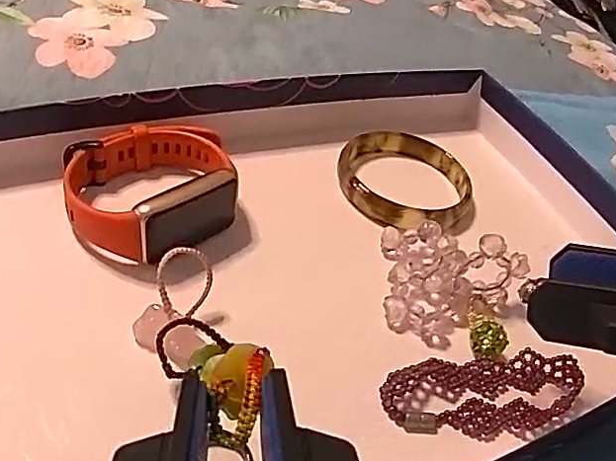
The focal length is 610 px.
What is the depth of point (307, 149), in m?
0.279
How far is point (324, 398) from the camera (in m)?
0.184
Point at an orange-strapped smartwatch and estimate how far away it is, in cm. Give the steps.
Position in the image: (192, 211)
Edges: (68, 216), (234, 168)
Size in pixels = sqrt((234 - 68)^2 + (216 - 168)^2) = 173 px
True size: about 6.3 cm
Distance = focal length * true size / size in pixels = 610 * 6.3 / 173 = 22.2 cm
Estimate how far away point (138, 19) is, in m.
0.501
